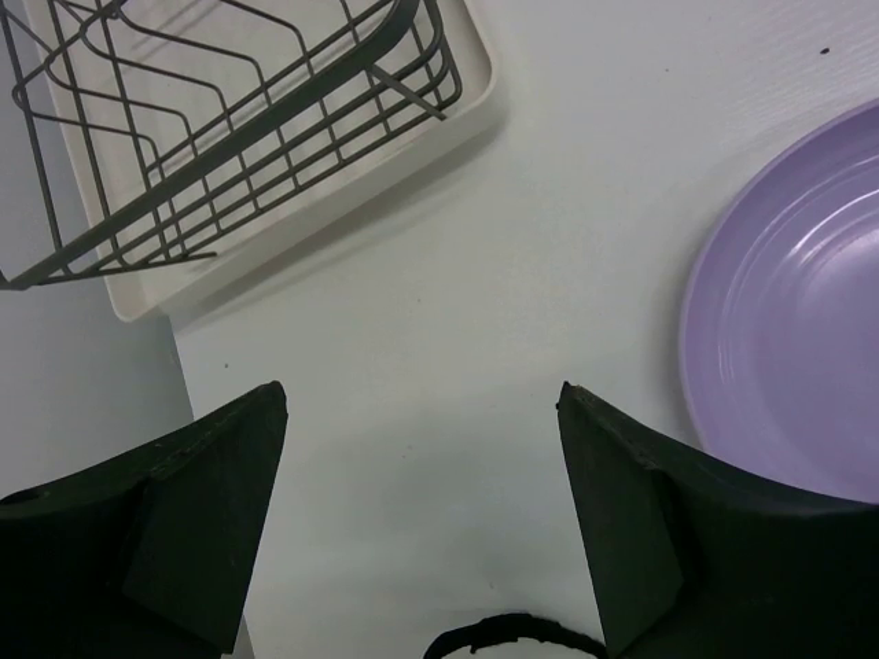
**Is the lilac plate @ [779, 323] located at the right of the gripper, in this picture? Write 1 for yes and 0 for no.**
1

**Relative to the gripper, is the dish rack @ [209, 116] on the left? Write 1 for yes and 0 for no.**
1

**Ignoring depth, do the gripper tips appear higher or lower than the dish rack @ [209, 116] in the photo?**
lower

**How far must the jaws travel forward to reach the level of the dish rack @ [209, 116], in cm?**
26.6 centimetres

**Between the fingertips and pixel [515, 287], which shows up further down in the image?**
the fingertips

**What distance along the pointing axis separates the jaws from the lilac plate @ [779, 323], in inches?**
2.8 inches

